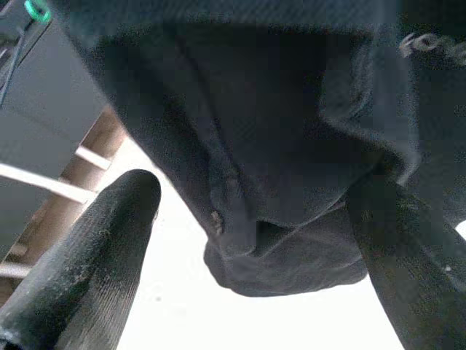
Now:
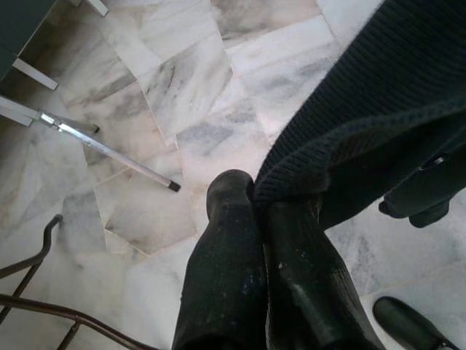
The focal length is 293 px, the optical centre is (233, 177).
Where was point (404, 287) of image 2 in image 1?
out of view
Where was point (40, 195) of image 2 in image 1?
hidden
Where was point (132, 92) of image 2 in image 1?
hidden
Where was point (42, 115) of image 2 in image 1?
hidden
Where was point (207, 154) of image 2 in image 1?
hidden
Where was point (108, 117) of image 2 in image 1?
hidden
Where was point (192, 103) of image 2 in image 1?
hidden
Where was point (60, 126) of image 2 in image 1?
hidden
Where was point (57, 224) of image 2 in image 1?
hidden
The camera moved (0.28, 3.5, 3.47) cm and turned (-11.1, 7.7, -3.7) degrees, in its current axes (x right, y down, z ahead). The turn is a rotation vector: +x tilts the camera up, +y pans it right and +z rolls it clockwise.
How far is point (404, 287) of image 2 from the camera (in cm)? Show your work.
In image 1: out of view, so can't triangulate
Depth by eye: about 57.2 cm
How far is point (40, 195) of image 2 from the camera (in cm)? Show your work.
In image 1: hidden, so can't triangulate
Depth by eye: about 102.7 cm
